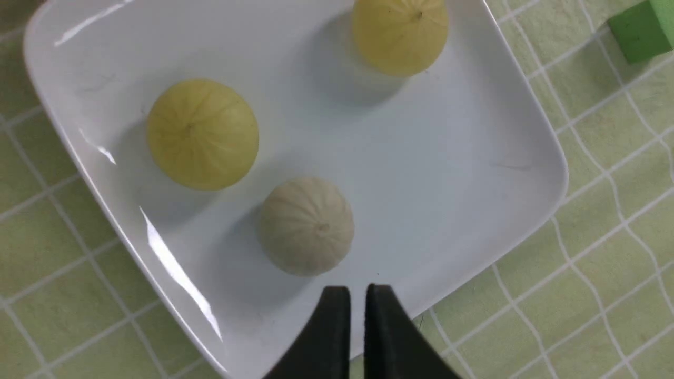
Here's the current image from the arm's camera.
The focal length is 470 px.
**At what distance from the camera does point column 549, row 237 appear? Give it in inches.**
Maybe 12.0 inches.

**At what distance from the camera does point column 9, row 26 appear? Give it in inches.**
Maybe 9.9 inches.

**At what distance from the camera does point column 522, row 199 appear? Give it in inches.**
Maybe 11.6 inches.

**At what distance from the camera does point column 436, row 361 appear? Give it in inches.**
Maybe 3.2 inches.

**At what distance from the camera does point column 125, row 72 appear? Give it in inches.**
Maybe 10.1 inches.

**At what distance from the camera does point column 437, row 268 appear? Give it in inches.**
Maybe 11.2 inches.

